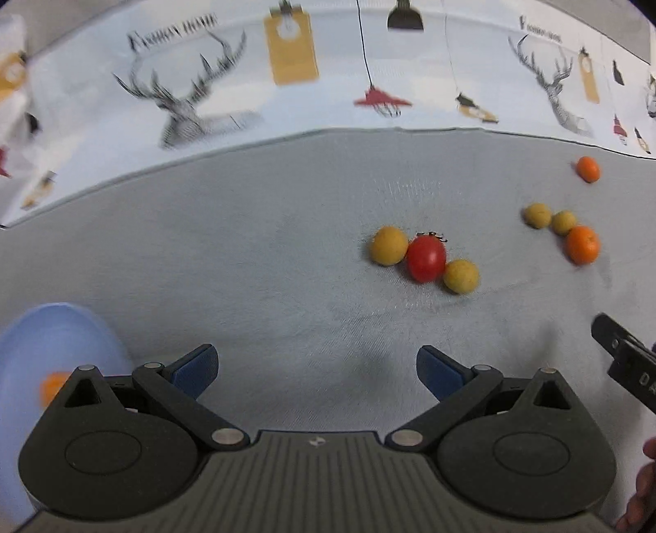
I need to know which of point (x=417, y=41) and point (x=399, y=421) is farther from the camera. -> Point (x=417, y=41).
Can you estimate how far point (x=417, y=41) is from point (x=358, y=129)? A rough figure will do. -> Approx. 0.20 m.
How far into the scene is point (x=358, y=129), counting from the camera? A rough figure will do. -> Approx. 0.30 m.
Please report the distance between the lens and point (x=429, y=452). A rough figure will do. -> Approx. 0.06 m.
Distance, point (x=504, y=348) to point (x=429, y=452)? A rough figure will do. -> Approx. 0.16 m.
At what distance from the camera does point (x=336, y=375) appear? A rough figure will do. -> Approx. 0.17 m.
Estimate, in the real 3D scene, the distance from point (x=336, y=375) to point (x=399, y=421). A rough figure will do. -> Approx. 0.05 m.
